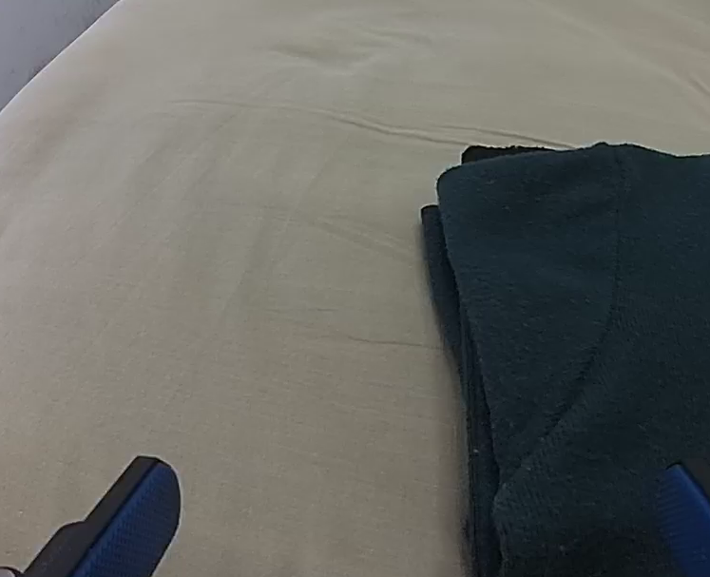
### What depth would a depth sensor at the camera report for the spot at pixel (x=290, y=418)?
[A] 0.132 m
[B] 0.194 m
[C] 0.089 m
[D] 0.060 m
[B] 0.194 m

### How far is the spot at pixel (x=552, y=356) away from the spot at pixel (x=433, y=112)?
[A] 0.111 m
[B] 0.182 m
[B] 0.182 m

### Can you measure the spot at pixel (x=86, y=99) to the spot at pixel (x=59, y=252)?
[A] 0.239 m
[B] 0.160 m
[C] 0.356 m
[B] 0.160 m

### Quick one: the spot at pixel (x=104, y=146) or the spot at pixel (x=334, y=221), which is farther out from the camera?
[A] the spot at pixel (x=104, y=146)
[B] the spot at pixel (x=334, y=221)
[A] the spot at pixel (x=104, y=146)

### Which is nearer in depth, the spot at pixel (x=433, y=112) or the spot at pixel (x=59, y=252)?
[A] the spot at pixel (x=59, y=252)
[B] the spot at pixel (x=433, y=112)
[A] the spot at pixel (x=59, y=252)

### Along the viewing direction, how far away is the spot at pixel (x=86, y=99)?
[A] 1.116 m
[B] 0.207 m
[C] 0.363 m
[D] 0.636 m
[C] 0.363 m

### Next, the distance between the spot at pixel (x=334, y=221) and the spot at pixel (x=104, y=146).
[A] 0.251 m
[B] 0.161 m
[B] 0.161 m

